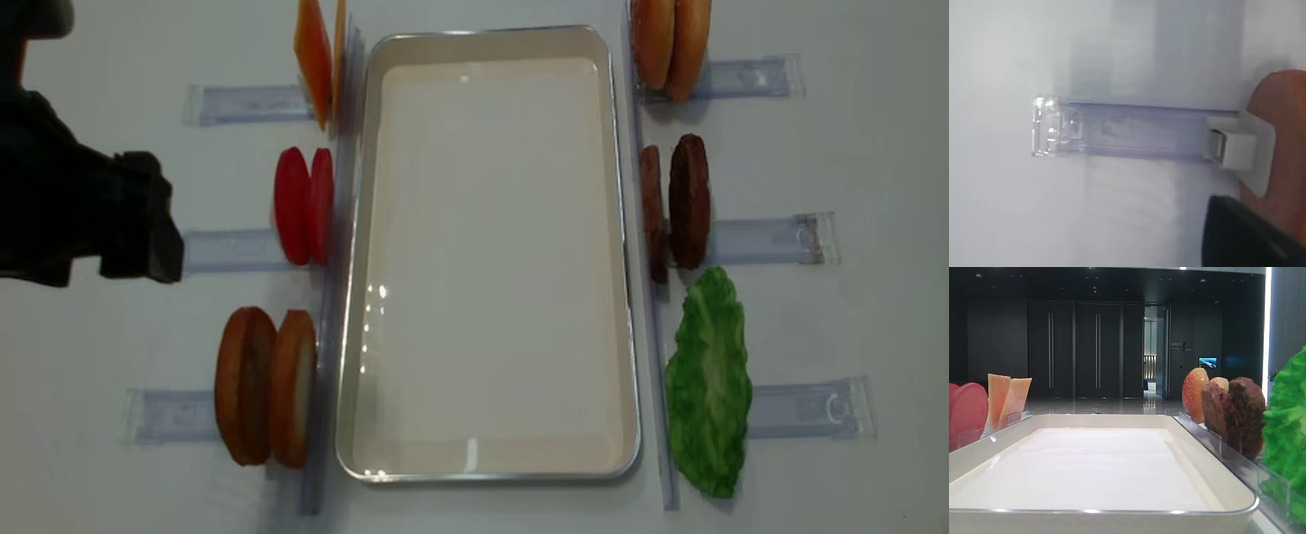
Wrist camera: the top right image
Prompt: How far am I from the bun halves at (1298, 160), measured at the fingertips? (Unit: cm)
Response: Around 13.6 cm

